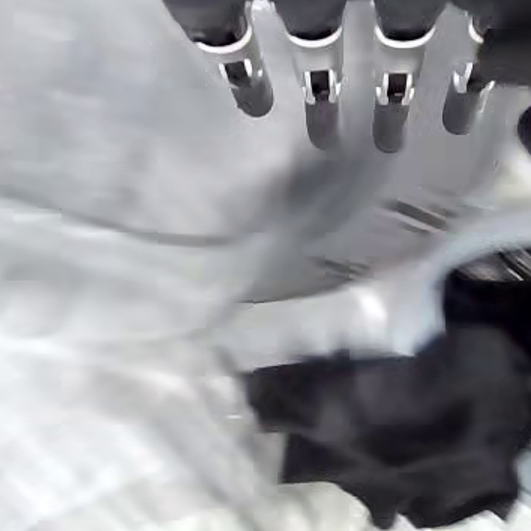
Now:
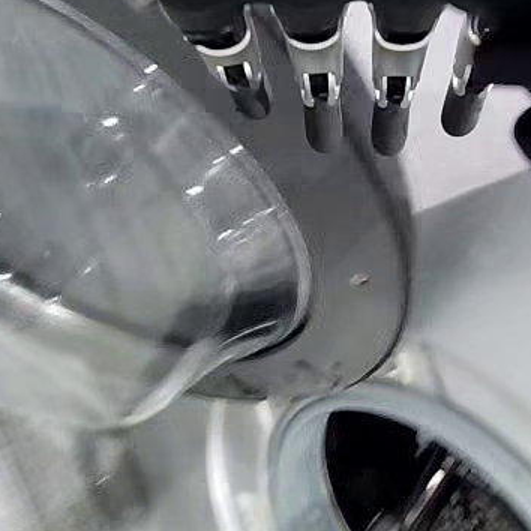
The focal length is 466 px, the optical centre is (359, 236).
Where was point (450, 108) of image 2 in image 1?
on the gripper
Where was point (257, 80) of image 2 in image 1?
on the gripper
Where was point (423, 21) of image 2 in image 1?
on the gripper
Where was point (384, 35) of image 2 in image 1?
on the gripper
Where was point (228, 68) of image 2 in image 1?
on the gripper
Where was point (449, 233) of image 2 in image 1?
out of view
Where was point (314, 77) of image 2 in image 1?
on the gripper
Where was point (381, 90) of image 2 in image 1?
on the gripper
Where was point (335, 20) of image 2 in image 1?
on the gripper
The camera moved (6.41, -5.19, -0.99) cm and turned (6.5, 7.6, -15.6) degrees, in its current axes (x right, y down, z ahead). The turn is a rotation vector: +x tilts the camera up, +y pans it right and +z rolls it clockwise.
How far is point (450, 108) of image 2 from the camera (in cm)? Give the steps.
Match in image 1: it moves with the camera, so can't triangulate
Depth by eye ~ 15.4 cm
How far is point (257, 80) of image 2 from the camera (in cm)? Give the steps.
Match in image 1: it moves with the camera, so can't triangulate
Depth by eye ~ 13.9 cm
